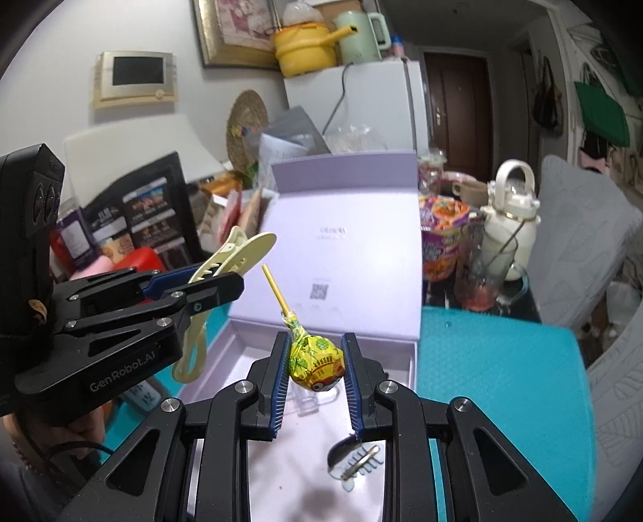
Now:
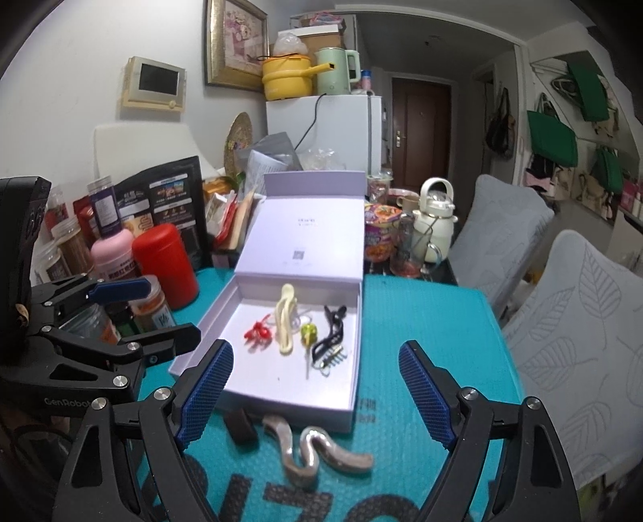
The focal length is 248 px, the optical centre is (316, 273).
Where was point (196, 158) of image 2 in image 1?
[175, 155]
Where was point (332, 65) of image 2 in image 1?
[354, 28]
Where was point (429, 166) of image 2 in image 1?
[473, 145]
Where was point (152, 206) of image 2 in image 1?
[129, 225]
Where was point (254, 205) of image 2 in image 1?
[263, 208]
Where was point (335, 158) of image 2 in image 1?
[372, 137]
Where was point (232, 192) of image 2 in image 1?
[233, 191]
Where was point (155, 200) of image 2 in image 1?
[131, 217]
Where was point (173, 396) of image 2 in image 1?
on the gripper
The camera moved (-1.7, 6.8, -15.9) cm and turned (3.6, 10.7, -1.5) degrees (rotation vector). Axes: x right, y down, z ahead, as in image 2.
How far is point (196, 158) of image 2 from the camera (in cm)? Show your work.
Match in image 1: (175, 155)
Lens distortion: too large to triangulate
Depth ≈ 43.0 cm
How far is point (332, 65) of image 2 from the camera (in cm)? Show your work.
Match in image 1: (354, 28)
Lens distortion: too large to triangulate
Depth ≈ 68.7 cm
